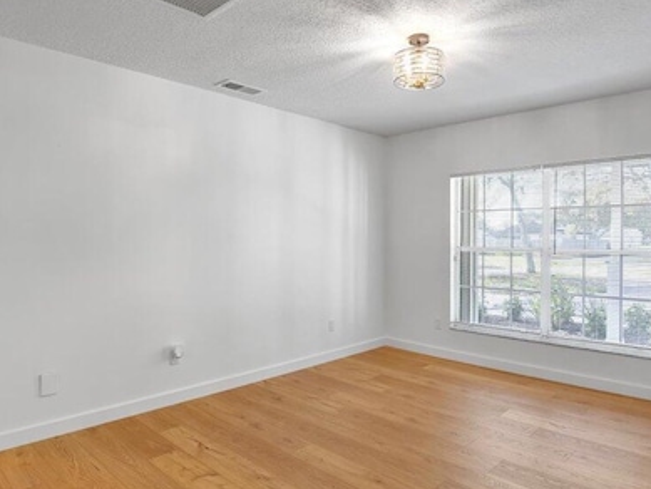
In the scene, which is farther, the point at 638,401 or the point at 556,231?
the point at 556,231

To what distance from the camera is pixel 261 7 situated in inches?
97.0

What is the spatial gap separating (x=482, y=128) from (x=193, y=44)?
114 inches

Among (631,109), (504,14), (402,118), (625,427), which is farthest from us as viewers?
(402,118)

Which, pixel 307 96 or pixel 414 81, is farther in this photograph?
pixel 307 96

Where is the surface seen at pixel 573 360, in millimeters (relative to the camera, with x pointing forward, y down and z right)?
(3999, 999, 2141)

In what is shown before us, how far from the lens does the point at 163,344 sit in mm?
3713

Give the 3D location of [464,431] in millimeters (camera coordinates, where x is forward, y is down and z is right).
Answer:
(3090, 1214, 914)

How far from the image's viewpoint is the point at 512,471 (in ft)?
8.34

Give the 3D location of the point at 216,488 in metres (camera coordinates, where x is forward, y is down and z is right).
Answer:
(2.49, 1.23, -0.54)

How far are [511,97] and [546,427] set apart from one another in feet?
8.45

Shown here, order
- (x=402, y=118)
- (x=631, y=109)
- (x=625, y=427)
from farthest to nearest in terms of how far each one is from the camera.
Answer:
(x=402, y=118) > (x=631, y=109) > (x=625, y=427)

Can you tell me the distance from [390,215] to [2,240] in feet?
12.1

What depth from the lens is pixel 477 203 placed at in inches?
193

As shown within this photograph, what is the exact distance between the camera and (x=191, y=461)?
2.80 m

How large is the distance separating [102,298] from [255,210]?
143 centimetres

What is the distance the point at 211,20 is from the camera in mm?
2649

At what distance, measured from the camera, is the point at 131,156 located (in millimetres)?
3529

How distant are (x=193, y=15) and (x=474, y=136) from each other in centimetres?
305

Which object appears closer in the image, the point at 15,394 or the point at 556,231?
the point at 15,394

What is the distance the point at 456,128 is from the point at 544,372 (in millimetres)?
2526

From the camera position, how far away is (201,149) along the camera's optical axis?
3.91 meters

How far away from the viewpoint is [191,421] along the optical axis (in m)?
3.41
